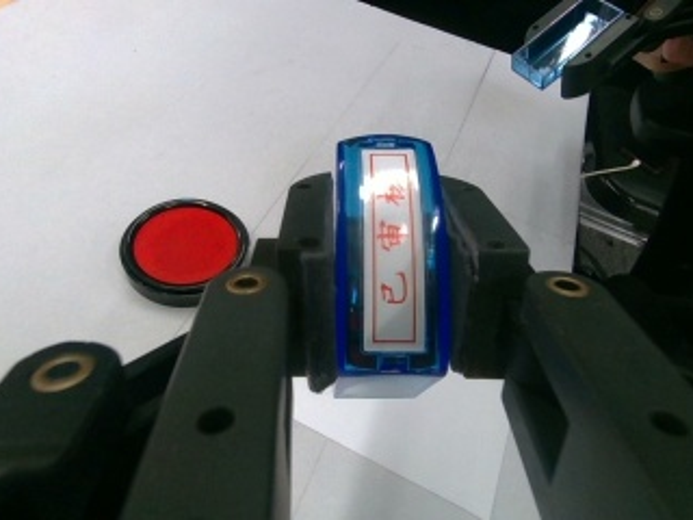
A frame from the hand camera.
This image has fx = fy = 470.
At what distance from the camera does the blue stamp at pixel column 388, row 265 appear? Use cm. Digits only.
9.8
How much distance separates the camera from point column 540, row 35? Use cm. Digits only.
23.6
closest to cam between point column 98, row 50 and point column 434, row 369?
point column 434, row 369
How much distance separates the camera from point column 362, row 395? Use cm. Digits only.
11.4
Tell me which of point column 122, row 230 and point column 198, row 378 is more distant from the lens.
point column 122, row 230
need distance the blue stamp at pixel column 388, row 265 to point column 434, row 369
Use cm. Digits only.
2.4
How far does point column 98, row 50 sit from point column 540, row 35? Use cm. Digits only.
33.4
